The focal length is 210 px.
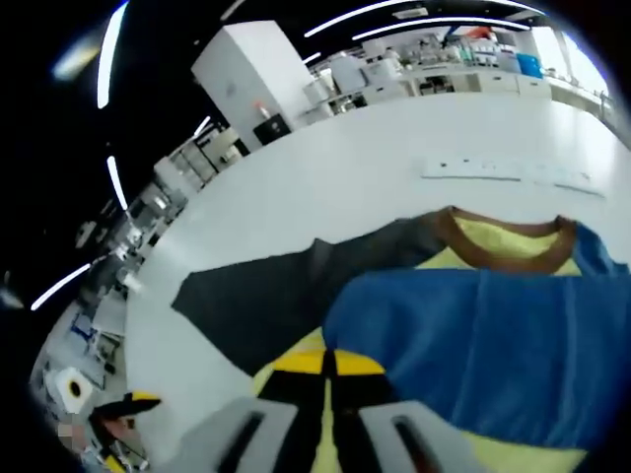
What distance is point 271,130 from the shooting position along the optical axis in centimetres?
210.6

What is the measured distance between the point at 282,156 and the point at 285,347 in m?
0.613

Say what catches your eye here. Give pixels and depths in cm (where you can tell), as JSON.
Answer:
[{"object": "brown collar", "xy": [504, 237]}, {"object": "garment", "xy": [492, 344], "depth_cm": 7.6}, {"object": "white table", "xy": [345, 167], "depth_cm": 33.6}]

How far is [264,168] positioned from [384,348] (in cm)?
65.9

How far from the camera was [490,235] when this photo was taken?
12.9 centimetres

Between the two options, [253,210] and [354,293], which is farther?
[253,210]

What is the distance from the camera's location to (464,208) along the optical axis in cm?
16.7

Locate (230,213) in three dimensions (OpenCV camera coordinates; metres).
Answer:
(-0.240, -0.100, 0.477)

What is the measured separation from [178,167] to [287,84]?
4231mm

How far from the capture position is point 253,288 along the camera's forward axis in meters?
0.232

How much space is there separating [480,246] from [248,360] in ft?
0.732

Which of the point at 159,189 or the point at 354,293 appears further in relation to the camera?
the point at 159,189

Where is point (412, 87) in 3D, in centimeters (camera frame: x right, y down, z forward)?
(106.9, -203.8, 176.2)

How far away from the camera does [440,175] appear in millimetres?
213

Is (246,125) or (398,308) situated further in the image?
(246,125)

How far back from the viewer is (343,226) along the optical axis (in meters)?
0.232

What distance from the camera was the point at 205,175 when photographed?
4893mm

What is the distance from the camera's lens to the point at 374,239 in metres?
0.194
